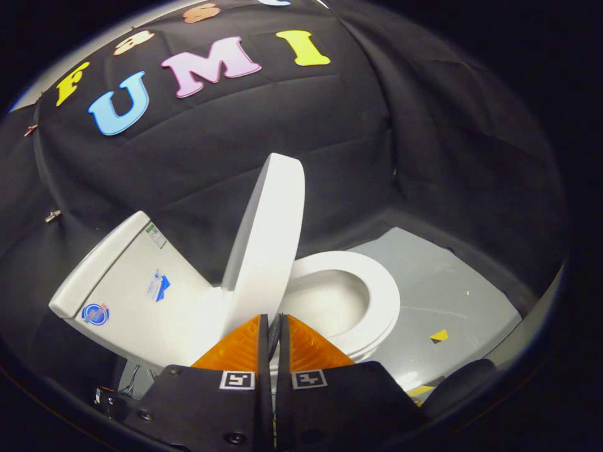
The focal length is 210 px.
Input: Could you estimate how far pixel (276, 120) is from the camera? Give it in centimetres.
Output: 68.2 cm, roughly.
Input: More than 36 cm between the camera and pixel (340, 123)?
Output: yes
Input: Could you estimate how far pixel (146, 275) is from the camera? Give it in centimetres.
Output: It's 31.7 cm away.
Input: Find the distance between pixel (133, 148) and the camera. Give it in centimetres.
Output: It's roughly 54.2 cm from the lens.
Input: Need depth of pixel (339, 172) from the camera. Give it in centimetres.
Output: 89.1 cm.
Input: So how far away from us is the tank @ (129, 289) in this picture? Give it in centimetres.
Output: 25.7 cm.
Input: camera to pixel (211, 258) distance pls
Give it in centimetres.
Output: Pixel (211, 258) sits about 92.2 cm away.
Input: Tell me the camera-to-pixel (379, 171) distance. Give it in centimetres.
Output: Estimated at 96.4 cm.
